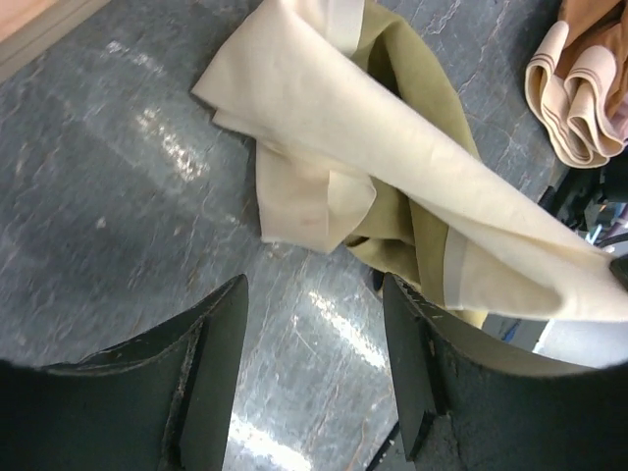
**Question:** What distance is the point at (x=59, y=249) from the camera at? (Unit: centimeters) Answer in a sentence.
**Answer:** That's 12.5 cm.

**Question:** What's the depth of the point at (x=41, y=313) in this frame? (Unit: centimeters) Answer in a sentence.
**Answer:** It's about 12.5 cm away.

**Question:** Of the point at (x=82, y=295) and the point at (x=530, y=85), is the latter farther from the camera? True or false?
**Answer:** True.

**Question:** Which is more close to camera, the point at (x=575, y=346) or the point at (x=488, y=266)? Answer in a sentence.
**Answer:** The point at (x=488, y=266) is the nearer one.

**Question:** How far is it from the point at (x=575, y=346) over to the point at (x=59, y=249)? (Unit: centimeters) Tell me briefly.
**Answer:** About 49.4 cm apart.

